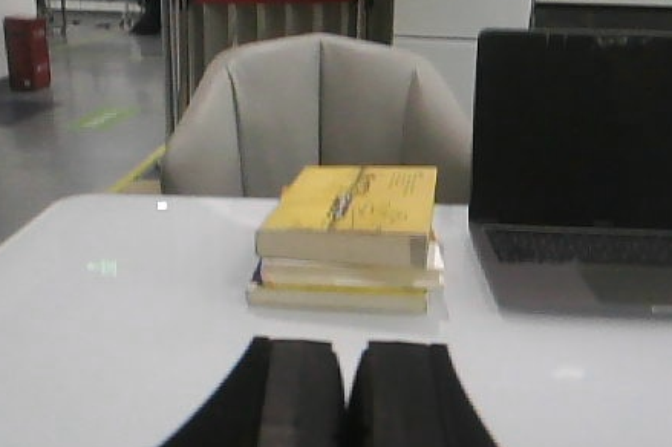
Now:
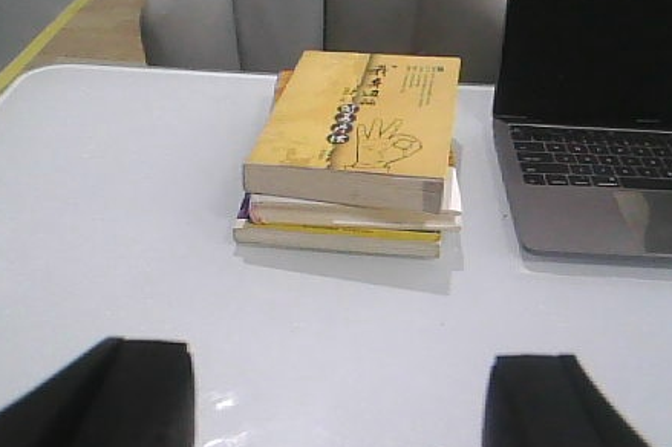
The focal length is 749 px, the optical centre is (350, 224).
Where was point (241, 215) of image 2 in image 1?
[253, 279]
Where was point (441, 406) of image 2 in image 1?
hidden
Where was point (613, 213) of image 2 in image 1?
[577, 280]
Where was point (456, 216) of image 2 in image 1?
[440, 275]
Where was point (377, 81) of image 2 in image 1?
[368, 182]
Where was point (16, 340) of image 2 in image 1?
[55, 366]
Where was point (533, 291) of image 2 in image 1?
[511, 332]
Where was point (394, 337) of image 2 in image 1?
hidden
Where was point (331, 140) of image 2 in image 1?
[330, 215]
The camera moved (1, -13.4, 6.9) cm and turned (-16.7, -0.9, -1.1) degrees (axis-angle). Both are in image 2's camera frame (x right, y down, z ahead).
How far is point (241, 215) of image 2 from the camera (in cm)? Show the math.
In image 1: (253, 279)
Lens distortion: small
Corrected for the turn = (253, 279) rotated by (16.7, 0.9, 1.1) degrees = (264, 56)
Disparity in y = 56 - 215 = -159 px
Pixels from centre = 56 - 224 = -168 px
Depth = (focal length * move down - pixels from centre * move ahead) / disparity = (749 * (-13.4) - (-168) * 6.9) / (-159) = (-10036.6 - (-1159.2)) / (-159) = -8877.4 / (-159) = 55.8 cm
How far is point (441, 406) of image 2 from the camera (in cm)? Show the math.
In image 1: hidden, so can't triangulate
Estimated depth ~ 44.0 cm
